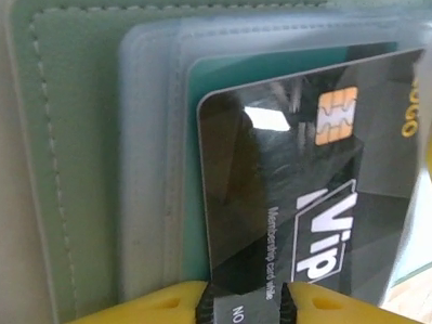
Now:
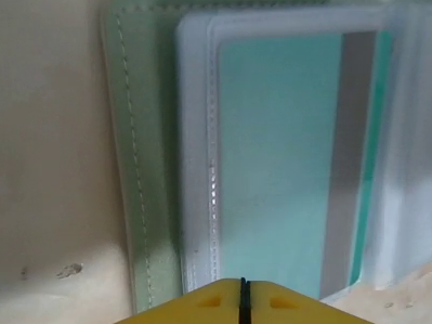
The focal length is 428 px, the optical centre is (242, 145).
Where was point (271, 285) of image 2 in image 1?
on the gripper
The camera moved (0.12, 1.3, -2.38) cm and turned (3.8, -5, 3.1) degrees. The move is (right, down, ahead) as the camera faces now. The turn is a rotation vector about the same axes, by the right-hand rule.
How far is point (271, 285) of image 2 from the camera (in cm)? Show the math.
In image 1: it moves with the camera, so can't triangulate
Depth ≈ 8.6 cm
